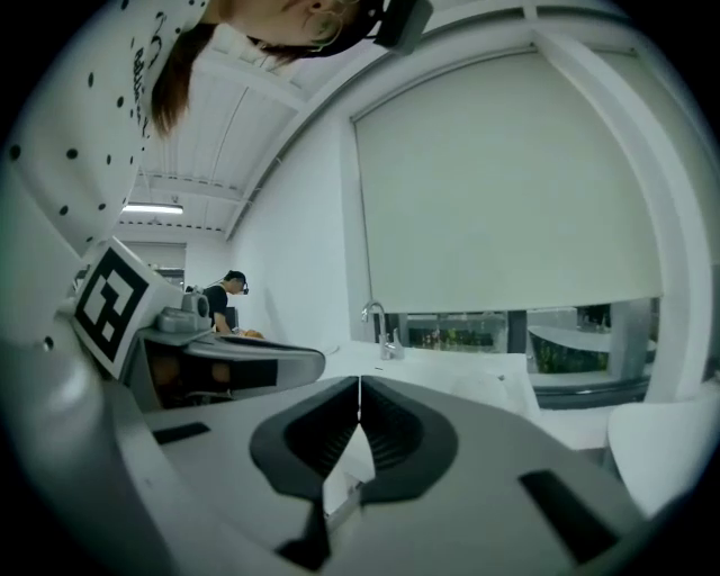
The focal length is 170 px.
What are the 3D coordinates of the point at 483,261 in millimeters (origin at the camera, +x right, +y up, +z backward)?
(503, 124, -638)

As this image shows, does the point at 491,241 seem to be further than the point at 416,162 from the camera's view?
No

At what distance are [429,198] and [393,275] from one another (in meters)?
0.439

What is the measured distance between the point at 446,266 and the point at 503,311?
31.9cm

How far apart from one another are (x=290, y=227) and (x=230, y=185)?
5.603 feet

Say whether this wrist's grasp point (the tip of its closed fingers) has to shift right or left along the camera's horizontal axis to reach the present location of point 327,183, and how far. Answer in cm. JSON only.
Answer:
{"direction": "left", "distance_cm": 23.4}

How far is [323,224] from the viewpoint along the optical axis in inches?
39.57

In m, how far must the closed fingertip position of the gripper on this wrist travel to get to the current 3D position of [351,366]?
0.638

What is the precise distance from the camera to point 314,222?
1.060 metres

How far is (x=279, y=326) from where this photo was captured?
141.2 centimetres

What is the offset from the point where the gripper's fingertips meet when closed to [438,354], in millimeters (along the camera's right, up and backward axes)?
(284, -192, -491)

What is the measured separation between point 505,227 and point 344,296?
2.702 feet

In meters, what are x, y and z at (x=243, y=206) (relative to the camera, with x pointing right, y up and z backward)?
(-1.846, 1.279, -2.103)

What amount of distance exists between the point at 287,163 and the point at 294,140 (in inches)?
11.22

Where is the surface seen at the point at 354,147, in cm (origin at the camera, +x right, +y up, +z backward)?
(-7.6, 104.5, -103.0)

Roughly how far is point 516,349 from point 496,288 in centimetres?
29.1

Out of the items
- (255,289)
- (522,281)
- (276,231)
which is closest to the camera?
(522,281)

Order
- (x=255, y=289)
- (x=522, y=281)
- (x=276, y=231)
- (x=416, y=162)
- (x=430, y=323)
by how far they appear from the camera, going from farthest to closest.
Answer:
(x=255, y=289)
(x=276, y=231)
(x=430, y=323)
(x=416, y=162)
(x=522, y=281)

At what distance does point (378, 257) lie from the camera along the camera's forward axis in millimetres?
962

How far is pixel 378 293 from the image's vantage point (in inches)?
38.22

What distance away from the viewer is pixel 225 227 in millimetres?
2599

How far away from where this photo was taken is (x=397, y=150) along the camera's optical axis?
2.766 ft

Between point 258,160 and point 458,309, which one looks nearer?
point 458,309

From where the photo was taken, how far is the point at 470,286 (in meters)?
0.674

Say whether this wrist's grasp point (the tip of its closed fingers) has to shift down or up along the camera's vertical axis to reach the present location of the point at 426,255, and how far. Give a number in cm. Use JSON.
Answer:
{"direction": "up", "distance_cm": 22.2}

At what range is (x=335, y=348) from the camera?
34.29 inches

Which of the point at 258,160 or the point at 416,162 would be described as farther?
the point at 258,160
